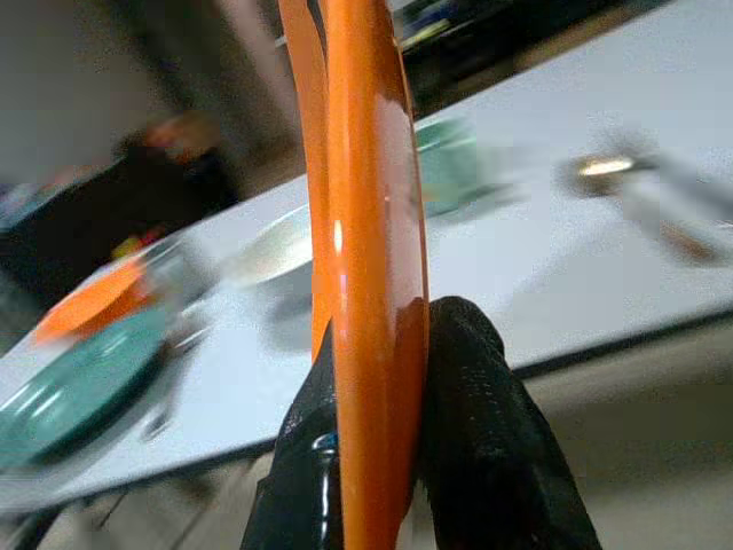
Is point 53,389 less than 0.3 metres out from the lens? no
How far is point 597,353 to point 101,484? 0.376 metres
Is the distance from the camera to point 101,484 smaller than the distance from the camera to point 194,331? yes
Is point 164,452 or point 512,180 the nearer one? point 164,452
